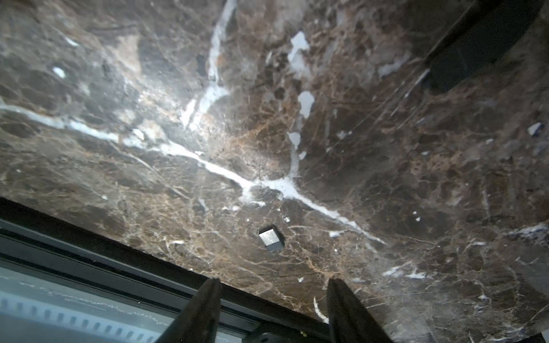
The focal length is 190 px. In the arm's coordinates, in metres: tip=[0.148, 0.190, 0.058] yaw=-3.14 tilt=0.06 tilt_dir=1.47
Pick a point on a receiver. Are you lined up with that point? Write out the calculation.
Receiver: at (270, 238)
Where the gripper would land: (273, 213)
Offset right in the picture ≈ -0.002 m
Offset up in the picture ≈ -0.020 m
Picture right, in the arm's axes = (cos(yaw), sin(yaw)) = (cos(-3.14), sin(-3.14)) = (-1.000, -0.002)
Picture up, in the arm's axes = (-sin(yaw), cos(yaw)) = (0.002, -1.000)
Move = offset right × picture right + offset up × picture up = -0.002 × (-1.000, -0.002) + (-0.020) × (0.002, -1.000) = (0.002, 0.020) m
Target = tip + move = (0.148, 0.190) + (0.002, 0.020) = (0.150, 0.210) m
Length of the move = √(0.002² + 0.020²) = 0.02010 m
Lined up (within 0.02 m)? 0.02010 ≥ 0.02, so no
